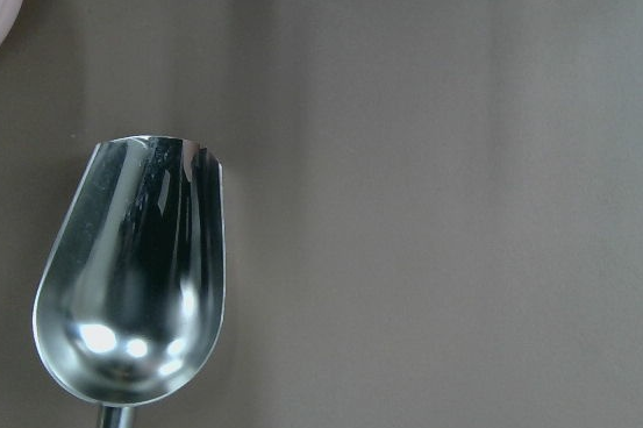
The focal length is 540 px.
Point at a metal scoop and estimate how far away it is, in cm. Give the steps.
Location: (127, 313)
Edge pixels: (37, 297), (209, 354)
Apparent size = √((209 - 37)² + (354 - 297)²) = 181 px
Actual size ≈ 9.6 cm
Depth = focal length × actual size / apparent size = 540 × 9.6 / 181 = 28.6 cm
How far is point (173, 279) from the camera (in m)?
0.29
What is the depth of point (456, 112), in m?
0.32
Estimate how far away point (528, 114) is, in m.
0.33
